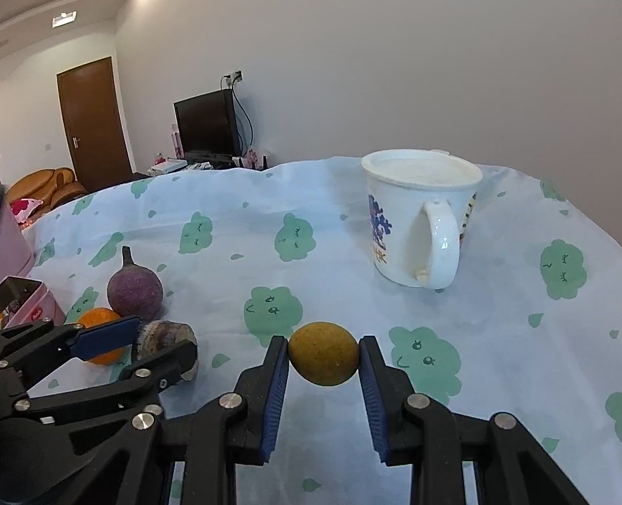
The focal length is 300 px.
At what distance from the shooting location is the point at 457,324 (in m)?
0.192

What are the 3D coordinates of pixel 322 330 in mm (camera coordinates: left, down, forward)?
(-4, 31, 114)

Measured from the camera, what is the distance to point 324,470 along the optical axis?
0.387ft

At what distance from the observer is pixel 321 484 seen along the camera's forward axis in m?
0.111

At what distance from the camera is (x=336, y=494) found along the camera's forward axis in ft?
0.348

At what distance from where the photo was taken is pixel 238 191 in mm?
345

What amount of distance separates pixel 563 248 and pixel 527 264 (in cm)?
4.2

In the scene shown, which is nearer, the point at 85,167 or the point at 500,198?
the point at 500,198

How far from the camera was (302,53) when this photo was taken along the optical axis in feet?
3.970

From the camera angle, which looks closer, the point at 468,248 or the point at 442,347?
the point at 442,347

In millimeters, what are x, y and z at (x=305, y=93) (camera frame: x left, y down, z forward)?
(34, -797, 1321)

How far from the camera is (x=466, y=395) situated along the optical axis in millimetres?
144

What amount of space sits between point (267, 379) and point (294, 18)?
1600mm

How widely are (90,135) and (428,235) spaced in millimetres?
4567

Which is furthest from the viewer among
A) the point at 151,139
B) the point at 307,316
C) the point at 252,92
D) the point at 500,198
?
the point at 151,139

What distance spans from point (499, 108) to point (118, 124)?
4.459m

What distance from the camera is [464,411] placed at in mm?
134
